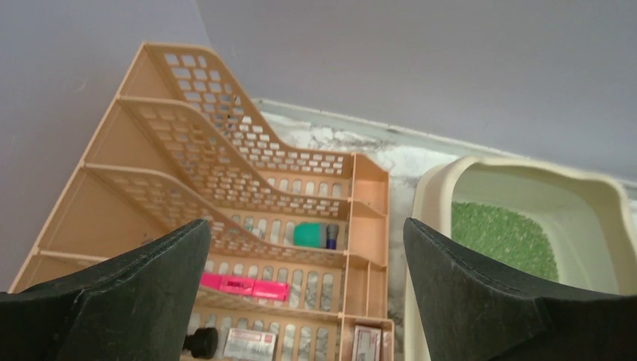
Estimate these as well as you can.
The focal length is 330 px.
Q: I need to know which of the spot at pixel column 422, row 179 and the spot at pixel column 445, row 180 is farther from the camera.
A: spot at pixel column 422, row 179
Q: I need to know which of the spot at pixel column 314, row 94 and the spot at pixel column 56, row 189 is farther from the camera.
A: spot at pixel column 314, row 94
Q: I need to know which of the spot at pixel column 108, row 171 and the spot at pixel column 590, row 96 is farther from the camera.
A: spot at pixel column 590, row 96
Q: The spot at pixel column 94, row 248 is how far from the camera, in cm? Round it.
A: 33
